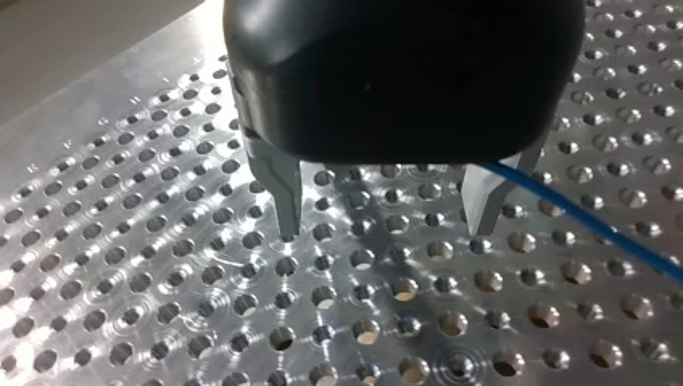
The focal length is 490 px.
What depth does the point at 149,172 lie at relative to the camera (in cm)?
22.5

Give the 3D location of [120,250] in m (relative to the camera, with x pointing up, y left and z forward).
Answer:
(-0.017, 0.092, 0.200)

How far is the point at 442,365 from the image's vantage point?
0.152 metres

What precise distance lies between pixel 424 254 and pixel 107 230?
0.435 feet

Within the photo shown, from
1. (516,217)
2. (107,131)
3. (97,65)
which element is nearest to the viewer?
(516,217)

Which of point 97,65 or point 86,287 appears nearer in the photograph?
point 86,287

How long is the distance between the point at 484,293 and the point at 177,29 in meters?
0.244

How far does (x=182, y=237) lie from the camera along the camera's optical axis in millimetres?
199

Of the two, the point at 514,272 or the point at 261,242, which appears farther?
the point at 261,242

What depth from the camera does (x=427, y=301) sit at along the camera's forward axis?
0.166m

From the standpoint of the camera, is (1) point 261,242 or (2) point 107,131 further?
(2) point 107,131

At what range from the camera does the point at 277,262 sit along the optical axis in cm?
18.4

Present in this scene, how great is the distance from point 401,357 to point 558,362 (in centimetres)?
4.7

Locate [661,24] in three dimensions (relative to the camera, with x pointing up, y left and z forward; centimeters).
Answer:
(8.8, -15.0, 23.4)

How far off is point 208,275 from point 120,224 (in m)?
0.053

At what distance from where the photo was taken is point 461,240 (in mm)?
178

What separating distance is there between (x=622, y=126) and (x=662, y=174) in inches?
1.07

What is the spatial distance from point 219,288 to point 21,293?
0.082 m

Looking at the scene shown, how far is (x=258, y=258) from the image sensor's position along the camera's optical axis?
7.36 inches

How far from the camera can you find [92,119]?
256 mm

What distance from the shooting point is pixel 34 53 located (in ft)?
1.022

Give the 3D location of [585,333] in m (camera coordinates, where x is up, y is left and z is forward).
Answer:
(-0.039, -0.073, 0.151)

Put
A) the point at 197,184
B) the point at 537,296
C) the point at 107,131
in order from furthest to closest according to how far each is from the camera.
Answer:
the point at 107,131, the point at 197,184, the point at 537,296
